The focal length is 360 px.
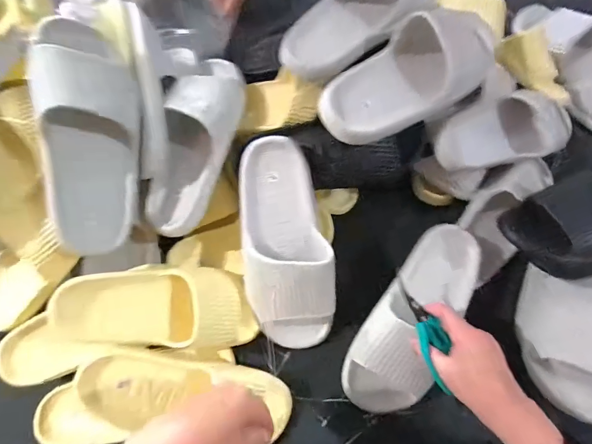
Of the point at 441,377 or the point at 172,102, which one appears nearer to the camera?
the point at 441,377

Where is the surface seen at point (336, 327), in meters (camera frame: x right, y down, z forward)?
(0.060, 0.156, 0.525)

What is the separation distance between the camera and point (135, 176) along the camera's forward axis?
469mm

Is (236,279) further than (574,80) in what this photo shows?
No

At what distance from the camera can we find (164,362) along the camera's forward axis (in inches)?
17.32

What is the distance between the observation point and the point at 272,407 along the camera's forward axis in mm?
459

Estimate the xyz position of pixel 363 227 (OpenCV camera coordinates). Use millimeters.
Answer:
(113, 8, 592)

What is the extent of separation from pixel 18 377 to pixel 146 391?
170 millimetres

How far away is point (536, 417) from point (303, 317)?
272 millimetres

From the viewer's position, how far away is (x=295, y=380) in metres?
0.483

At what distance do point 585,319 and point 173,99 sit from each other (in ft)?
2.020

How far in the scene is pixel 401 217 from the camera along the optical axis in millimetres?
597

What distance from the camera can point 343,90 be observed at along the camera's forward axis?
43.7 cm

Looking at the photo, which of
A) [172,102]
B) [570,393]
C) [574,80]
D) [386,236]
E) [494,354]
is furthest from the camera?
[574,80]

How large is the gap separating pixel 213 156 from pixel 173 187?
0.076m

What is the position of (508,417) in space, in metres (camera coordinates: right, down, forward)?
(0.205, 0.188, 0.336)

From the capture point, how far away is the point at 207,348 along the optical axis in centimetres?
47.1

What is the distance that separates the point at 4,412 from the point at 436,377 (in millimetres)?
629

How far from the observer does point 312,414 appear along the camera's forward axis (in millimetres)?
469

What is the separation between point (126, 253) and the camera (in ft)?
1.733

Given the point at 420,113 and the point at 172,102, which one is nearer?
the point at 420,113

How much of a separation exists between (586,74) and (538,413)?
74.0 centimetres

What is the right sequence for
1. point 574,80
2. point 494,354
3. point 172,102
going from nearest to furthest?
point 494,354 < point 172,102 < point 574,80
